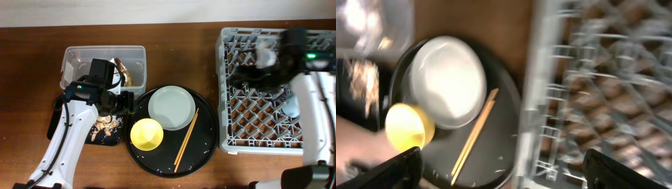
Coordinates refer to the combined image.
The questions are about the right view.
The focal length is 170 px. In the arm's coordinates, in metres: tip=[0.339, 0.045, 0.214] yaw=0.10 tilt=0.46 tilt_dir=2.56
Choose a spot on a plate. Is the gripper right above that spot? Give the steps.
Plate: at (449, 81)
Spot straight below the gripper: (547, 98)
Error right in the image ≈ -0.213 m
Error up in the image ≈ 0.022 m
Image right, in the arm's axes = (cos(yaw), sin(yaw)) = (cos(0.10), sin(0.10)) = (0.995, 0.100)
Image up, in the arm's axes = (-sin(yaw), cos(yaw)) = (-0.100, 0.995)
Move = error right * image right + error up * image up = -0.213 * (0.995, 0.100) + 0.022 * (-0.100, 0.995) = (-0.214, 0.001) m
New position = tip + move = (0.339, 0.045) + (-0.214, 0.001) = (0.125, 0.046) m
Length of the move = sqrt((-0.214)^2 + 0.001^2) = 0.214 m
Lined up (within 0.02 m)? 0.214 >= 0.02, so no
